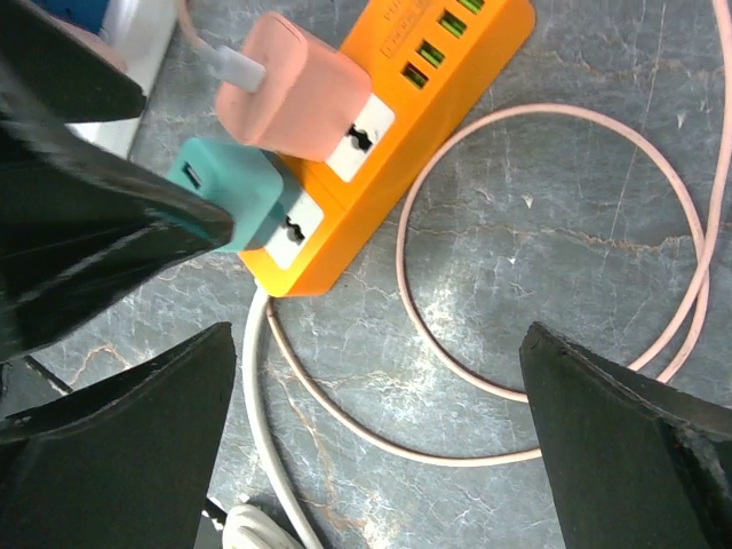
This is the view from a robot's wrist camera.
**Question:** In this image, is the pink charger less than 20 cm from the tips of the fingers?
**Answer:** Yes

**Question:** Please tell me the depth of the orange power strip as seen from the camera. Use cm.
**Answer:** 18

**Question:** If the gripper moves 10 cm in the direction it points, is it still short of the teal plug, or not?
**Answer:** No

**Question:** L/R offset to the orange power strip from the tips in cm?
**Answer:** 2 right

**Question:** Which side of the fingers is the teal plug on, and how far over in cm?
**Answer:** 5 left

